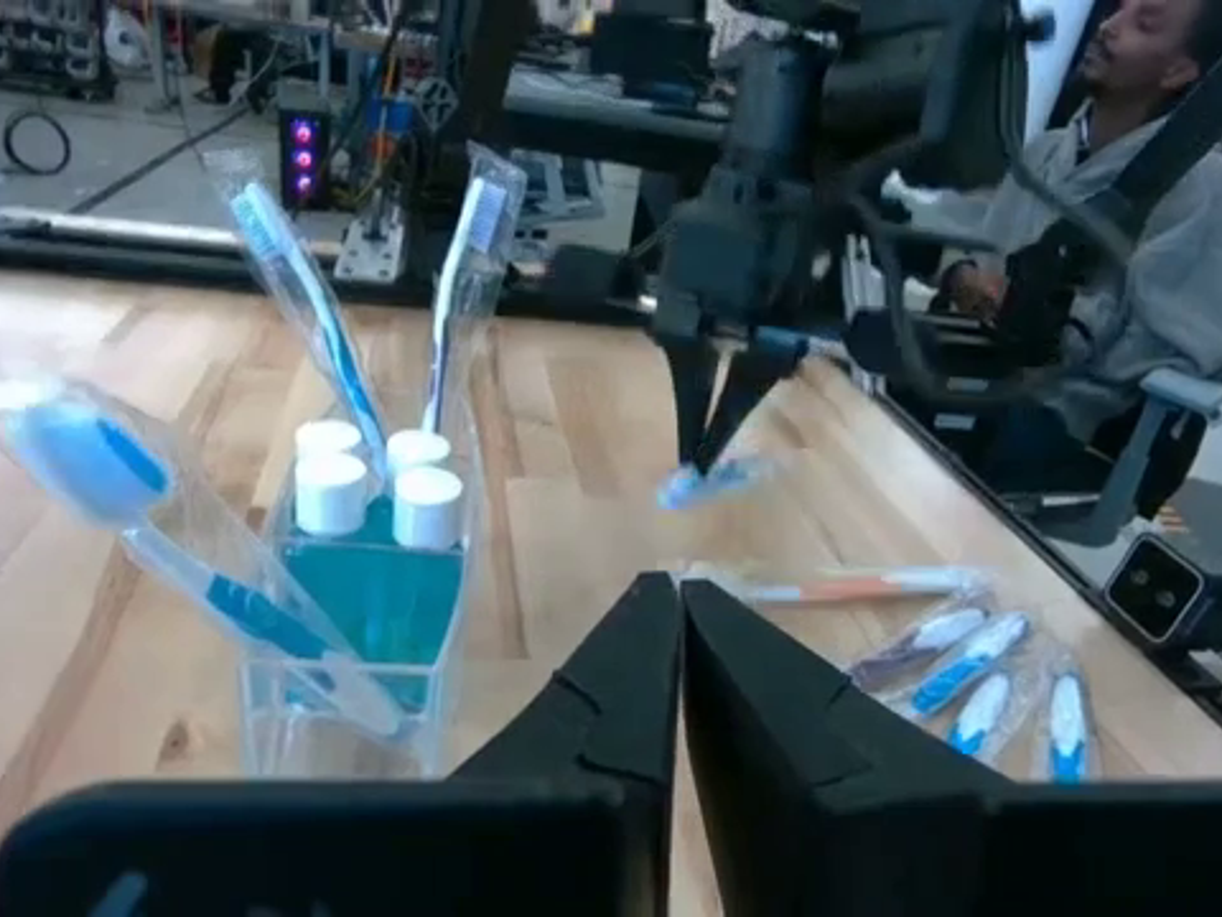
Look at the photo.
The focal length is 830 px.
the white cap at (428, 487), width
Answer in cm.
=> 2.1 centimetres
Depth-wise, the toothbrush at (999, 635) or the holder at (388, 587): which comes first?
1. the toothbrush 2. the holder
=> 2. the holder
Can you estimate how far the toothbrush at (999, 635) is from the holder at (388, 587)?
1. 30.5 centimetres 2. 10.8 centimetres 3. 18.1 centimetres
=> 1. 30.5 centimetres
